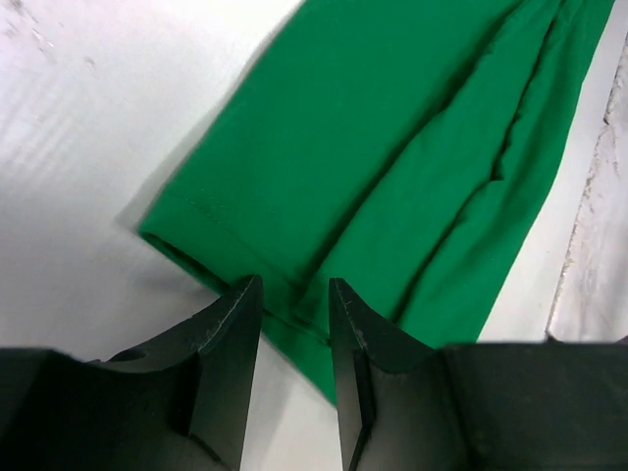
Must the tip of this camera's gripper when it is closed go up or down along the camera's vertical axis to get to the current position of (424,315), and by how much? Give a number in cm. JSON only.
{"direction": "down", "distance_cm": 2.6}

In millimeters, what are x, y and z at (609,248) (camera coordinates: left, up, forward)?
(-361, -9, 457)

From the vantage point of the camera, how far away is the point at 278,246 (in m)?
0.160

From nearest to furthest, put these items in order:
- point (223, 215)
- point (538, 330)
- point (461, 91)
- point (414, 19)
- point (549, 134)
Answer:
point (223, 215) < point (414, 19) < point (461, 91) < point (549, 134) < point (538, 330)

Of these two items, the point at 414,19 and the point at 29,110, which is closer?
the point at 29,110

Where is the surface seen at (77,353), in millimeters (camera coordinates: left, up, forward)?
(74, -36, 120)

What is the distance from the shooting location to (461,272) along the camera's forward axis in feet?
0.788

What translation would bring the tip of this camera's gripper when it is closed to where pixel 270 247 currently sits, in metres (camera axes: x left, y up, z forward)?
(0.011, 0.014, 0.009)

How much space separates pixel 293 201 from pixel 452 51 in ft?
0.490

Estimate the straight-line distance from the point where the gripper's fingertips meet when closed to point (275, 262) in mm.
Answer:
16

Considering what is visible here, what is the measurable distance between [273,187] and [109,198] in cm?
6.1

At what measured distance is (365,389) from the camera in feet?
0.217

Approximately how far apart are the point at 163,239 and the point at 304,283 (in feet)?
0.211

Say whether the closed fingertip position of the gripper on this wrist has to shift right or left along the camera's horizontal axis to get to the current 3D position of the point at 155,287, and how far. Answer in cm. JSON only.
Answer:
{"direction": "left", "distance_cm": 4.9}

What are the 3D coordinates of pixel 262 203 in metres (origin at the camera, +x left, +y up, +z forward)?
(0.019, 0.015, 0.155)

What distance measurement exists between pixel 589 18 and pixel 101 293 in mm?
445

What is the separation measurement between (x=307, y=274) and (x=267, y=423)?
68 mm

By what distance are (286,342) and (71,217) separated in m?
0.096

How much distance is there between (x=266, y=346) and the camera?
6.47 inches

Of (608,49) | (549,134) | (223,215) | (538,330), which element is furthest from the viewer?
(608,49)

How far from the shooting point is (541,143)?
295 mm

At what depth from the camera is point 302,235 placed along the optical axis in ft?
0.551

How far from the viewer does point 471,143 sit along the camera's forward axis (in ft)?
0.799

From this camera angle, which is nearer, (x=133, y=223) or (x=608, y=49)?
(x=133, y=223)

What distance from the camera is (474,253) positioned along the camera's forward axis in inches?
9.77

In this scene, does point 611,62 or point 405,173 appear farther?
point 611,62

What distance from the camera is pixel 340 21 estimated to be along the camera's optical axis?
173mm
